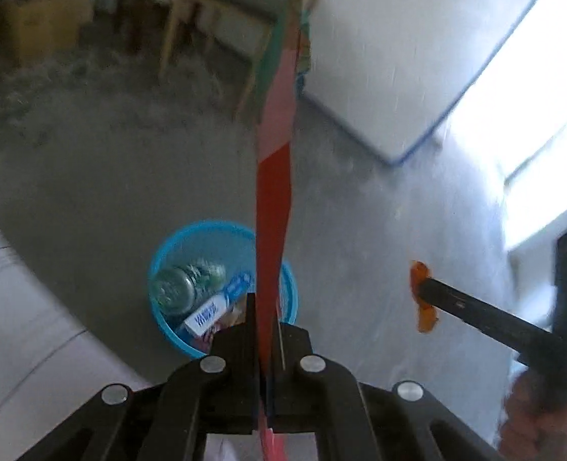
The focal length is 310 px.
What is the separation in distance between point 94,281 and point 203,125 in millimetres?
616

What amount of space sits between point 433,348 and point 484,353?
37.4cm

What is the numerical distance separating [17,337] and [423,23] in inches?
51.75

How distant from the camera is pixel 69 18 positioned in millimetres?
781

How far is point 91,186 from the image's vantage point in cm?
68.9

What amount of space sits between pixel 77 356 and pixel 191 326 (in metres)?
0.298

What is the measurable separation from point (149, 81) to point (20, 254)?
2.517 ft

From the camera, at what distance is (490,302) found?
3.882 feet

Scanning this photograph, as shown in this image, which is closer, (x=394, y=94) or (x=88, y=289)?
(x=88, y=289)

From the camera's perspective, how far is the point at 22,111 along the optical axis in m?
0.683

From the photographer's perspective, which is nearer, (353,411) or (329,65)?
(353,411)

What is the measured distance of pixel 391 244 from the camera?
104.5 cm

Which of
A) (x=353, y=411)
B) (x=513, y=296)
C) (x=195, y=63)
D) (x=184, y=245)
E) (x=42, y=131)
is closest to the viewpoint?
(x=353, y=411)

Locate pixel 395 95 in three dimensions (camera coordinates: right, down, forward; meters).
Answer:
(0.456, -0.533, 1.107)

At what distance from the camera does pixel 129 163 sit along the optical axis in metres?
0.773

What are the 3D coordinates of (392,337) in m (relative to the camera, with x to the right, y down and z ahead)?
(0.328, 0.315, 0.847)

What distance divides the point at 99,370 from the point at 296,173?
919 mm

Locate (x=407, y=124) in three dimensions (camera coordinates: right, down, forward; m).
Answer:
(0.517, -0.435, 1.165)

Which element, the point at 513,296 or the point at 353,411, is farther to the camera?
the point at 513,296

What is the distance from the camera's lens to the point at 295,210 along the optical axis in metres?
0.936

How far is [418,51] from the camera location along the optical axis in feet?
3.137

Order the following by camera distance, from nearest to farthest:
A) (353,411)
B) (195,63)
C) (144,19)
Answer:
(353,411)
(144,19)
(195,63)

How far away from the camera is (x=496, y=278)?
130.9 centimetres
